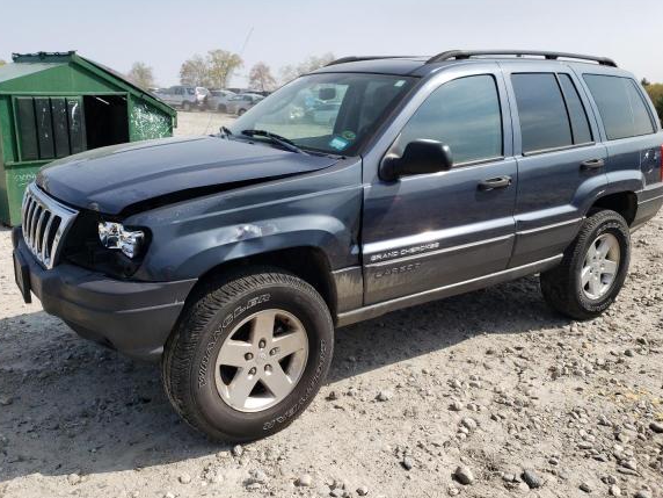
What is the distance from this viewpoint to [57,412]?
11.2 ft

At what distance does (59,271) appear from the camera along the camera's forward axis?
2933mm

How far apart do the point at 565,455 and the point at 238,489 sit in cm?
163

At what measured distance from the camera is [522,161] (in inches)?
158

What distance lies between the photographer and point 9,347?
4137 mm

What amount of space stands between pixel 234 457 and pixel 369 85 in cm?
230

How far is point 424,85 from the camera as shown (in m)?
3.61

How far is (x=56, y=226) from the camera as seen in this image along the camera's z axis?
3085 millimetres

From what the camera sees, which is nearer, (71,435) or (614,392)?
(71,435)

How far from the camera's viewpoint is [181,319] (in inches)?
114

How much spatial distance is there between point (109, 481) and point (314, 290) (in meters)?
1.30

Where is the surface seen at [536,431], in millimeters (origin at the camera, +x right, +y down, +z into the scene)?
(1102, 980, 3350)

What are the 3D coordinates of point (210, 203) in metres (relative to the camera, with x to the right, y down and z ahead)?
(-0.56, -0.21, 2.87)

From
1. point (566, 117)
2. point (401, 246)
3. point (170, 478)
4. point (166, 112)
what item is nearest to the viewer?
point (170, 478)

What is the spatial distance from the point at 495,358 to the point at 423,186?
144 cm

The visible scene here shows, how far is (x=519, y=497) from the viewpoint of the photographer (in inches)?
111

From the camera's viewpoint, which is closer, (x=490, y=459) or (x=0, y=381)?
(x=490, y=459)

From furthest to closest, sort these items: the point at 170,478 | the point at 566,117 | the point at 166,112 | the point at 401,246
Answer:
the point at 166,112, the point at 566,117, the point at 401,246, the point at 170,478

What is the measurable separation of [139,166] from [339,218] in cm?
106

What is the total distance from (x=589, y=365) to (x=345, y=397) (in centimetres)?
171

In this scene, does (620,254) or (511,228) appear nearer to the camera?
(511,228)

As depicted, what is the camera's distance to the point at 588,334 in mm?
4649

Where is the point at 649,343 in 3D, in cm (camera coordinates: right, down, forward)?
(232, 68, 452)
